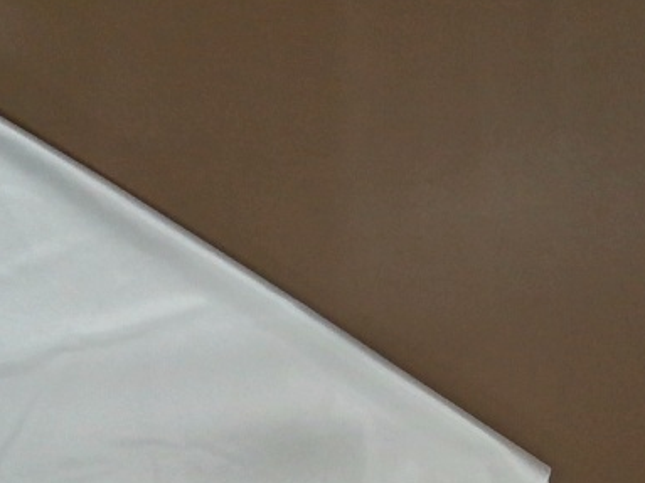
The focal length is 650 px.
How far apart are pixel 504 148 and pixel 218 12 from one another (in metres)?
0.24

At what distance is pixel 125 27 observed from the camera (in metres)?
0.54

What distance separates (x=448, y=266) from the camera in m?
0.50

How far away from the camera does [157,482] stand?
0.53 m

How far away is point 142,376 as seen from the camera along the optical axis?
1.730 ft

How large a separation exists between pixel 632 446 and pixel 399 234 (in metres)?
0.24

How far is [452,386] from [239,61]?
0.30m

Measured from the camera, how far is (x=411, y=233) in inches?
19.74

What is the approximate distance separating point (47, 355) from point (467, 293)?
1.117 ft

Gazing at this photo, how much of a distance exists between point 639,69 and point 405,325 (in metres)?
0.26

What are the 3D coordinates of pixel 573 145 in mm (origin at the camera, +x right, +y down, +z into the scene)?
(190, -73, 487)

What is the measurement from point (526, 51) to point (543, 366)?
0.786 feet

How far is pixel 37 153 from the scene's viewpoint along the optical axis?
1.775 ft

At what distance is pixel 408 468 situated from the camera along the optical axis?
49.4 cm

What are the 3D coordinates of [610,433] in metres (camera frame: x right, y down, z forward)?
(0.223, 0.148, 0.476)

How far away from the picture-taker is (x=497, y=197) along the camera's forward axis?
49.4 cm

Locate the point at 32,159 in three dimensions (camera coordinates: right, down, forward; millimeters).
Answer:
(-227, -64, 542)

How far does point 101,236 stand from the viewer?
532 millimetres
